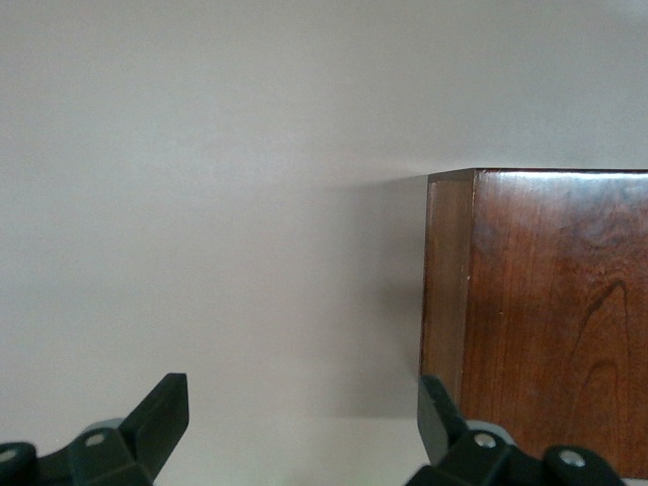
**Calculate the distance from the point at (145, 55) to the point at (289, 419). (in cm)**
62.7 cm.

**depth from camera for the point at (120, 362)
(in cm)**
66.1 cm.

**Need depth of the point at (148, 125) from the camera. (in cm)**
60.3 cm.

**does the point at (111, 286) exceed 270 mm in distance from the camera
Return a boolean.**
True

